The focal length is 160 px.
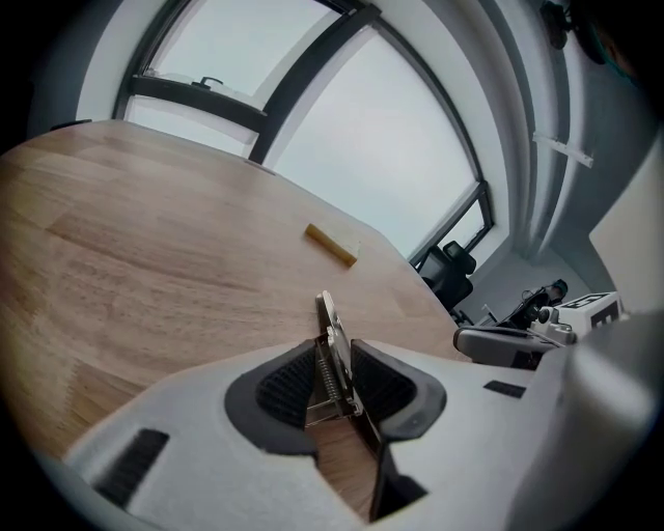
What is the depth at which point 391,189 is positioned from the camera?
1.043 meters

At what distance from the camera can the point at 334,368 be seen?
0.117 meters

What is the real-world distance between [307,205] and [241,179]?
18.7 cm

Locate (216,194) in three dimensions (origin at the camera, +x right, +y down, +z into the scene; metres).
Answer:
(-0.188, -0.113, 0.208)

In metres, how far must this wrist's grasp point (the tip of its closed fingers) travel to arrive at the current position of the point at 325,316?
0.048

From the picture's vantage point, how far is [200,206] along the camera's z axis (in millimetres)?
167

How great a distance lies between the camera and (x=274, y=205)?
301 millimetres

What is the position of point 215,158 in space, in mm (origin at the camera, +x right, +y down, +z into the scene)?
(-318, -288, 319)

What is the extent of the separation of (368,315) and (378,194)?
105.2 cm

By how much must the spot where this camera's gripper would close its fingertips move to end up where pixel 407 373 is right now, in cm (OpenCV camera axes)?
(2.4, -0.6, -5.4)

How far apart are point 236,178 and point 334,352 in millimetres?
383

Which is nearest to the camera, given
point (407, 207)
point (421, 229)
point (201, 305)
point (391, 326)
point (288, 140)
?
point (201, 305)

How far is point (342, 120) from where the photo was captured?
682mm

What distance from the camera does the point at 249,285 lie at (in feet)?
0.449

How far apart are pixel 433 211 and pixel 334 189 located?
3.237 feet

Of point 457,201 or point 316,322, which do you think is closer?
point 316,322

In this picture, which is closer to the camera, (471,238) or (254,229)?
(254,229)

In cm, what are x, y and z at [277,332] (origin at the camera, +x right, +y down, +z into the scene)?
(-4.5, 5.7, 12.0)

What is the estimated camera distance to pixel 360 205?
107.8cm

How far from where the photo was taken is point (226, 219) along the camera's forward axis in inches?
7.20

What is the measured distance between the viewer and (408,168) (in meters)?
0.954

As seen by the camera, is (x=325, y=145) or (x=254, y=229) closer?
(x=254, y=229)

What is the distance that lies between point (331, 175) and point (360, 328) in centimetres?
93.7

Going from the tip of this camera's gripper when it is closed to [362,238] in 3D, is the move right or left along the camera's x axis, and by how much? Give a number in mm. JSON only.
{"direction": "right", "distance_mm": 94}

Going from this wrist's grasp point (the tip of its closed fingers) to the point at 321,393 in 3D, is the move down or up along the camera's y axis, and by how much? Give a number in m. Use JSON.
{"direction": "down", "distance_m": 0.060}

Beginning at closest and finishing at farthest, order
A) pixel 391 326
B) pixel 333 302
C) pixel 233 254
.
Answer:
pixel 233 254
pixel 333 302
pixel 391 326

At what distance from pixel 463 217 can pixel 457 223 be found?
0.191m
